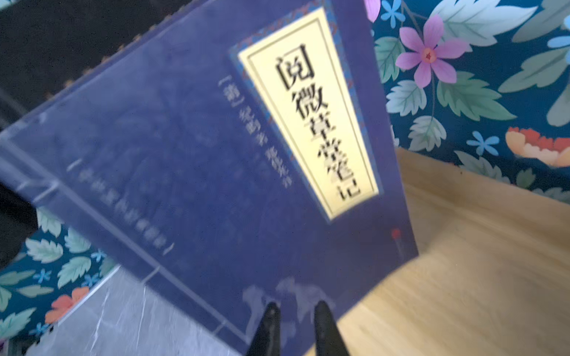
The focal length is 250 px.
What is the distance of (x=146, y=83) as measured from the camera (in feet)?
0.27

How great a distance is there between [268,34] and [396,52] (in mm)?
260

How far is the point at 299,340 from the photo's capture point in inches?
6.67

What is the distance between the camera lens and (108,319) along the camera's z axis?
51.4 centimetres

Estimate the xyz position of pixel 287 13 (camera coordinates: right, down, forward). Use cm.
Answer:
(0.1, -5.3, 8.5)

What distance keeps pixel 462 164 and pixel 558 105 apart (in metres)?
0.12

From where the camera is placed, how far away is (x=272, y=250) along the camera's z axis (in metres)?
0.13

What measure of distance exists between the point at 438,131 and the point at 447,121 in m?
0.02

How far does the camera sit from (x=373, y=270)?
171mm

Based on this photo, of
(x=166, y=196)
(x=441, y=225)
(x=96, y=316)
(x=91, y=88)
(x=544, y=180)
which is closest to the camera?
(x=91, y=88)

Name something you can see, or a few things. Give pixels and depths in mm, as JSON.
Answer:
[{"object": "shelf", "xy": [497, 265], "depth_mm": 164}]

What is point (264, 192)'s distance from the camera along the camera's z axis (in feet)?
0.38

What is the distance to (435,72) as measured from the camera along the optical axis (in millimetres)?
268

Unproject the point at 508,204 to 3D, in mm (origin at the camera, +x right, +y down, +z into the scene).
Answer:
(170, 19, 183)

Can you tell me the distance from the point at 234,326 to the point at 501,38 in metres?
0.30

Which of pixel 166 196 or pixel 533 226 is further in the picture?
pixel 533 226

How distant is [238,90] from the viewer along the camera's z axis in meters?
0.09

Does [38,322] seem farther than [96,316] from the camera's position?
Yes
